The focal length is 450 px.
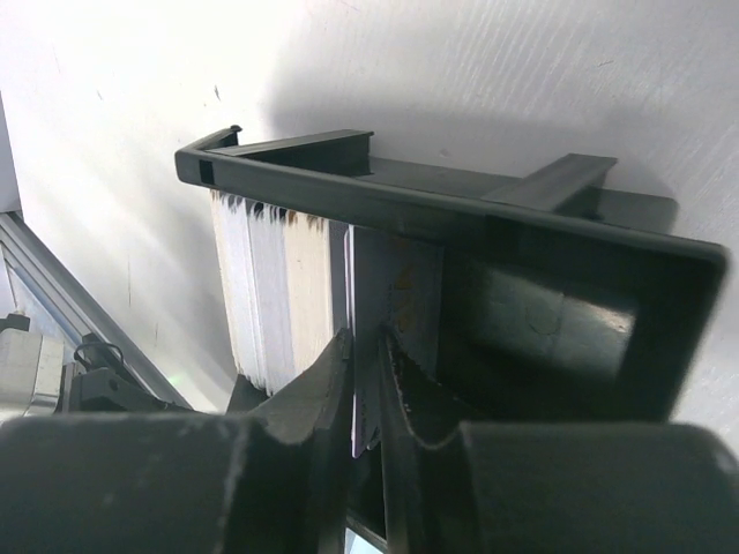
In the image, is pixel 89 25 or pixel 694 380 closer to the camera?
pixel 694 380

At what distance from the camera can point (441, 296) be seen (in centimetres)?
18.5

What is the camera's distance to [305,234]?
5.25 inches

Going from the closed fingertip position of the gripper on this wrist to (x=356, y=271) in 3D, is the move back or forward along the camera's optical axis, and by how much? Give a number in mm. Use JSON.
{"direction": "back", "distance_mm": 21}

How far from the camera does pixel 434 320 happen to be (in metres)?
0.184

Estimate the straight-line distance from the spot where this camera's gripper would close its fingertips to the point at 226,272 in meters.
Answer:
0.059

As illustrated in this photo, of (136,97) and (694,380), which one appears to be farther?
(136,97)

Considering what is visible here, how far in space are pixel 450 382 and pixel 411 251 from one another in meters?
0.075

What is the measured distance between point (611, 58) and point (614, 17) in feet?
0.033

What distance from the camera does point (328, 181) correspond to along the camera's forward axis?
107 millimetres

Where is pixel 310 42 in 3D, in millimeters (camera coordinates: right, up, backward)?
(-25, 101, -187)

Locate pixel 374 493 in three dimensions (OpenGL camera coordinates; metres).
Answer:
(0.001, -0.072, -0.153)

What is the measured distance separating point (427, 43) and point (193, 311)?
253 millimetres

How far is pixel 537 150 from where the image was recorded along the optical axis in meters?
0.148

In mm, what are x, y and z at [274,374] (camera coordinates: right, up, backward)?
(-38, -36, -179)

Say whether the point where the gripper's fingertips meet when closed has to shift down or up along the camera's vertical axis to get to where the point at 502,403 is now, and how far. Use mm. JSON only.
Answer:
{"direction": "down", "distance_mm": 33}

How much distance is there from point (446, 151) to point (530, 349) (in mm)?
81

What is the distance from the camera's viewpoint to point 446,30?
0.152 meters

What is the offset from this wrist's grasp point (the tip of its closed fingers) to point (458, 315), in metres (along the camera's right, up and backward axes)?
(0.038, 0.004, -0.036)

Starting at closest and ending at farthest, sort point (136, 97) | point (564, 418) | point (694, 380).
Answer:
point (694, 380) < point (564, 418) < point (136, 97)

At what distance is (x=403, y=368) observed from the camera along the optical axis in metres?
0.103

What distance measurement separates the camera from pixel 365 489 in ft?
0.505

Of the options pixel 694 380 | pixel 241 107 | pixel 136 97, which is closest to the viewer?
pixel 694 380

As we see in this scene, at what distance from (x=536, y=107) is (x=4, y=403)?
22.9cm

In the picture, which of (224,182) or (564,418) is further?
(564,418)

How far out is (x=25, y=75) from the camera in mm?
367

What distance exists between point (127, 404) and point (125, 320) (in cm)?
19.4
